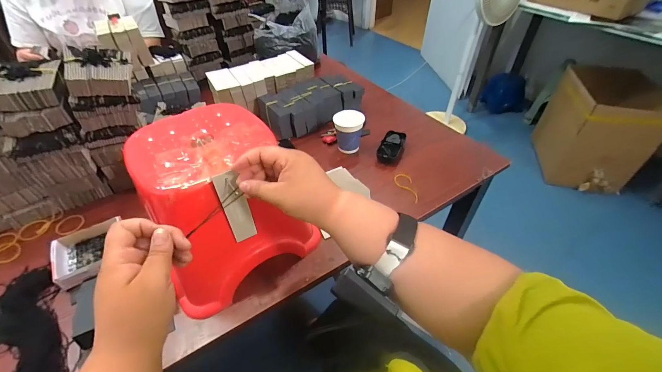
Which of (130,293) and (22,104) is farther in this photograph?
(22,104)

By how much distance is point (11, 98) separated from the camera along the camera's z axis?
509 mm

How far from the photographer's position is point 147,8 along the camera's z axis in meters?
1.19

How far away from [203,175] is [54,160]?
408 mm

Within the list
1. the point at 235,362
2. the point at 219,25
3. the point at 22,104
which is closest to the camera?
the point at 22,104

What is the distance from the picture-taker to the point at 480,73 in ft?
7.37

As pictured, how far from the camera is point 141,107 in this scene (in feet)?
2.76

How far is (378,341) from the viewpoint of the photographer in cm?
54.6

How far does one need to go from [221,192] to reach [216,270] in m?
0.15

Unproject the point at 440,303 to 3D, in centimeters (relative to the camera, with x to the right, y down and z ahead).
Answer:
(11.3, 12.2, 31.7)

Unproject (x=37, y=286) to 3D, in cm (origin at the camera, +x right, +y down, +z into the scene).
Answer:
(-47.4, 16.2, 49.6)

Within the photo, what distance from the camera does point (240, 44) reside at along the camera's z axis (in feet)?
3.32

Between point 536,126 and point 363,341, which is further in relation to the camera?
point 536,126

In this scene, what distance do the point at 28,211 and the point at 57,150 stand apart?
158 mm

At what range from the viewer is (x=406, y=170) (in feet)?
2.41

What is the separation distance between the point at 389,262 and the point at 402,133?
21.10 inches

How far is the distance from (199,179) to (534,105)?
101.48 inches

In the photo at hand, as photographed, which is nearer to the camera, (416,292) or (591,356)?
(591,356)

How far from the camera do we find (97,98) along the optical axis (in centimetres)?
56.7

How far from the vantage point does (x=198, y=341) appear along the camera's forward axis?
457 millimetres

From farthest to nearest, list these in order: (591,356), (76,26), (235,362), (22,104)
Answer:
(76,26), (235,362), (22,104), (591,356)

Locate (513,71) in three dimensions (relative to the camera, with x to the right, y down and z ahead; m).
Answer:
(1.400, -0.882, 2.353)

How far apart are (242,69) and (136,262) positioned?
75.4 centimetres
